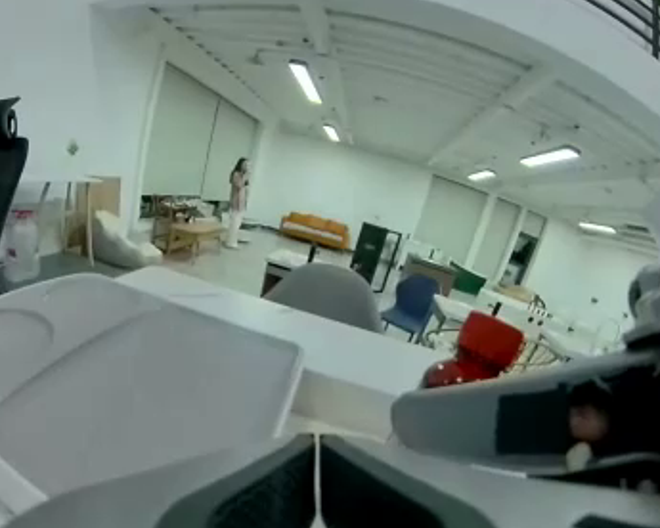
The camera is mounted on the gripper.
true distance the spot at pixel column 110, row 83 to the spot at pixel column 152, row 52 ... 0.69 m
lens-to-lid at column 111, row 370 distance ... 0.15 m
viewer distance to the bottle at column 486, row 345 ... 0.13 m
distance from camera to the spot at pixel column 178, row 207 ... 3.70 m
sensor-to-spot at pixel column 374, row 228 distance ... 4.17 m
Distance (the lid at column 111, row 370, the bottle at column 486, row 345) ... 0.22 m
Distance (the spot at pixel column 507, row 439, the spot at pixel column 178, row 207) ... 4.28 m
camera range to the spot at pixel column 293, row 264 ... 1.83 m
